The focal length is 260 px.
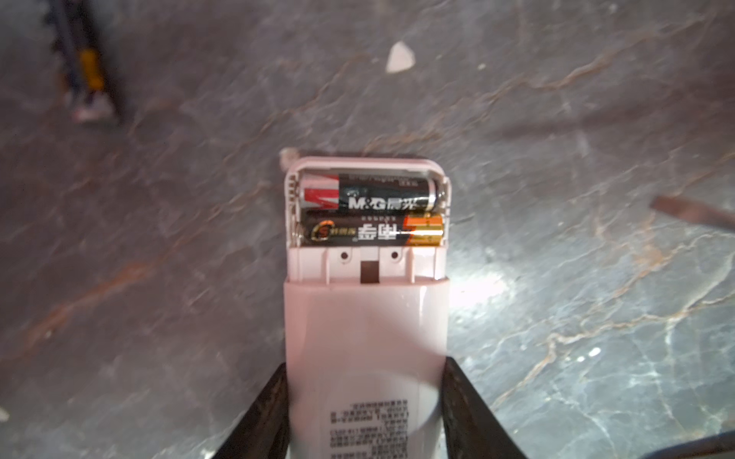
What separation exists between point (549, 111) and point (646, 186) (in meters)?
0.046

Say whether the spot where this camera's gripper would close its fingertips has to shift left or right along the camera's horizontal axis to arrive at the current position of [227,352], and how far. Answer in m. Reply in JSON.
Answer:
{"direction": "left", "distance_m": 0.051}

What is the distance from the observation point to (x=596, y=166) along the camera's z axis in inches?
3.66

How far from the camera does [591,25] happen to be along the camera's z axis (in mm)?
87

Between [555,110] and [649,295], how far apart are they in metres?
0.078

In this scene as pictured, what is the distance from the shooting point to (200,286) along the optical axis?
0.307ft

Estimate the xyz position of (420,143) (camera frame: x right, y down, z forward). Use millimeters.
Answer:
(19, -27, 90)

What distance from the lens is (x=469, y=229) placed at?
3.71 inches

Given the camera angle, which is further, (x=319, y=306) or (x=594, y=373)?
(x=594, y=373)

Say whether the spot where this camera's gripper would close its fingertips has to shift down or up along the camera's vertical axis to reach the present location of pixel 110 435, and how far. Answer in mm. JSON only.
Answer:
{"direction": "down", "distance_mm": 25}

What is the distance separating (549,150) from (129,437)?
0.188 meters

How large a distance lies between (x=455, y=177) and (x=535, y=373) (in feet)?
0.265

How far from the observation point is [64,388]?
9.7 centimetres

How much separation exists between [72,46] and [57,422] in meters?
0.126

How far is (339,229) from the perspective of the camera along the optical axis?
78 millimetres

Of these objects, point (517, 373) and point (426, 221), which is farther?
point (517, 373)

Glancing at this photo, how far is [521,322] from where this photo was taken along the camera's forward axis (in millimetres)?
100

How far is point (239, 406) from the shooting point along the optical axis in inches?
3.96

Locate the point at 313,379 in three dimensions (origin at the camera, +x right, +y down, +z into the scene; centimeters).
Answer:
(-1.6, 4.4, 8.0)

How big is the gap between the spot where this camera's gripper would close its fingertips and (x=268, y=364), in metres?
0.036

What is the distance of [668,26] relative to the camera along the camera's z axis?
8.8 cm

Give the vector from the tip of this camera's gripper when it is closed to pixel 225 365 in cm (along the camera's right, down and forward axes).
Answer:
(-5.2, -0.2, 0.4)

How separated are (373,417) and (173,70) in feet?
0.404

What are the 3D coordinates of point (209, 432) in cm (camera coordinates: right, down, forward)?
(-6.1, 7.6, 10.2)
